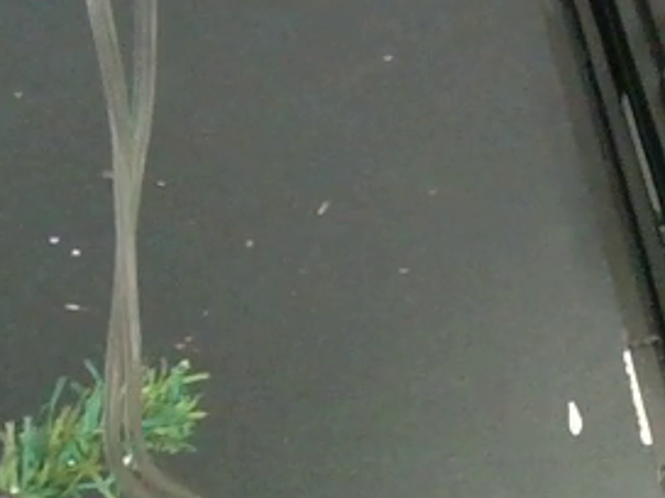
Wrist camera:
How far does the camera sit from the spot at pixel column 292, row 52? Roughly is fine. It's 21 in away.
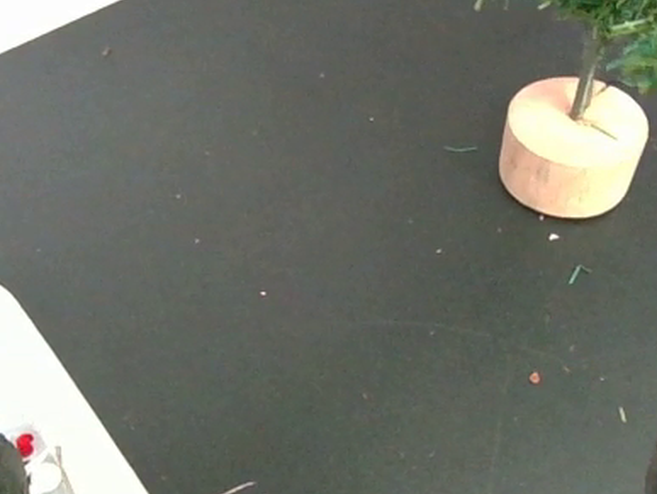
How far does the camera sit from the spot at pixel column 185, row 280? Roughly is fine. It's 18 in away.
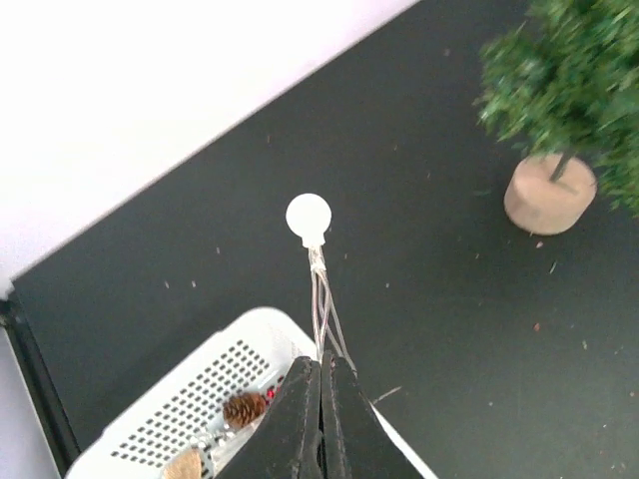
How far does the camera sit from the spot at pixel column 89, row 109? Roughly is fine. It's 20 in away.
